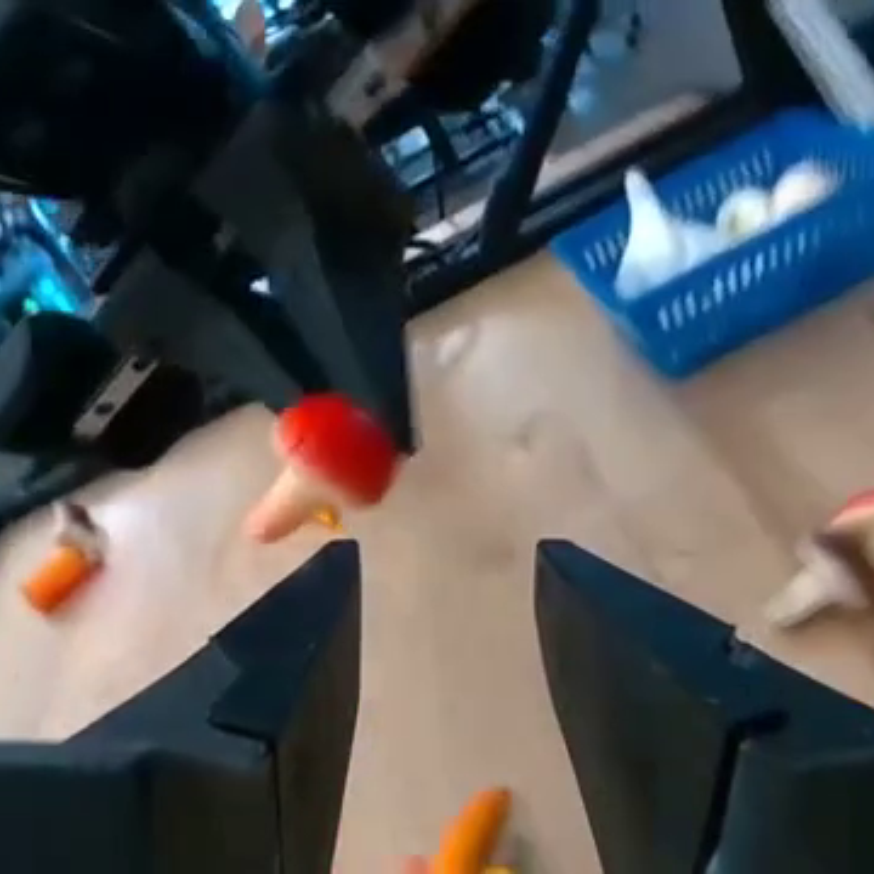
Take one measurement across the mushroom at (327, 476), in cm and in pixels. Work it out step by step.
True size ≈ 2.0 cm
Opposite edges: (287, 464), (384, 495)
Size in the image = sqrt((384 - 287)^2 + (495 - 464)^2) = 102 px
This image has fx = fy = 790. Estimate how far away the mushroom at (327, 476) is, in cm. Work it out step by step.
Depth = focal length * true size / size in the image = 790 * 2.0 / 102 = 15.5 cm
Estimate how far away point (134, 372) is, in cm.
22.8
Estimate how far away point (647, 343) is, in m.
0.378
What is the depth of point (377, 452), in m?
0.159
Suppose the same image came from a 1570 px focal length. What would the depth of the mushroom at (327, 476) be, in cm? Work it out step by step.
Depth = focal length * true size / size in the image = 1570 * 2.0 / 102 = 30.8 cm
